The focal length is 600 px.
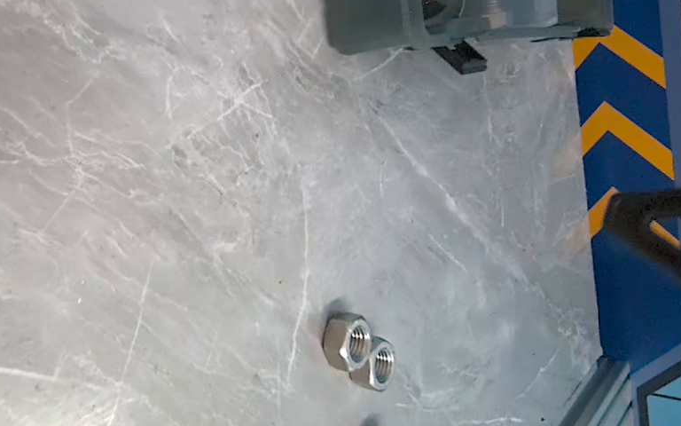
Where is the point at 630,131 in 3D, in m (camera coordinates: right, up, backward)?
(0.268, 0.077, -0.690)

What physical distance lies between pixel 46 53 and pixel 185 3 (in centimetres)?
6.7

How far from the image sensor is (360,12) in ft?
0.958

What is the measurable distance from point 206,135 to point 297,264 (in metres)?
0.078

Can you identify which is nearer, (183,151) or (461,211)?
(183,151)

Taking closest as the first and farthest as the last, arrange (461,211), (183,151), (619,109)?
(183,151) → (461,211) → (619,109)

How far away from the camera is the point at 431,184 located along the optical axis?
1.283 feet

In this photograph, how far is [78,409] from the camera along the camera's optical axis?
0.609ft

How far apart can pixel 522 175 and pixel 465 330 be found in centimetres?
14.2

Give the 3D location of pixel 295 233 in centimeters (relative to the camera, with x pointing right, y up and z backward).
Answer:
(-2.3, -0.9, -28.1)

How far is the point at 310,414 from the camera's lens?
0.291 metres

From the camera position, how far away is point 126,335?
0.660 ft

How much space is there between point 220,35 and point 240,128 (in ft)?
0.121

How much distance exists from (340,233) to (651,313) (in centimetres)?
50.9

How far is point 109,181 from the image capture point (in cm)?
19.5

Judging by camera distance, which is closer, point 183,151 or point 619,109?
point 183,151

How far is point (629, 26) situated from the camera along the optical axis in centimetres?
66.8

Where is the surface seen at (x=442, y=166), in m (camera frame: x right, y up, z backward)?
(0.057, 0.028, -0.402)

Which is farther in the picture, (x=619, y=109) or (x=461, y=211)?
(x=619, y=109)

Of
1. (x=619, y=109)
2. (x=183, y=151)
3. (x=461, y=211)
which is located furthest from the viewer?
(x=619, y=109)

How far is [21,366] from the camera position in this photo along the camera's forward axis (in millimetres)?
168

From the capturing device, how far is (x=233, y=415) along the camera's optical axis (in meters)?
0.248
